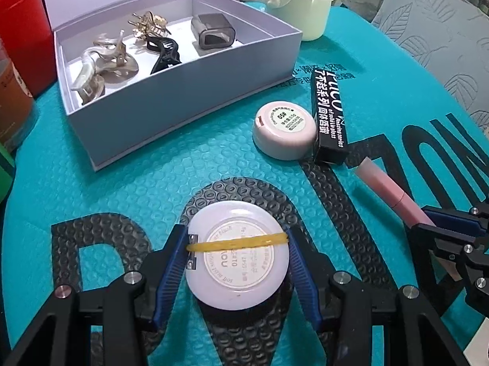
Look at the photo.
Seen from the camera, the small pink round compact at (285,130) lies at a depth of 173 mm.
Width-wise, the small pink round compact at (285,130) comes in at 48 mm.
The vector from the small pink round compact at (285,130) to the flat white round compact at (238,262) has a length of 105 mm.
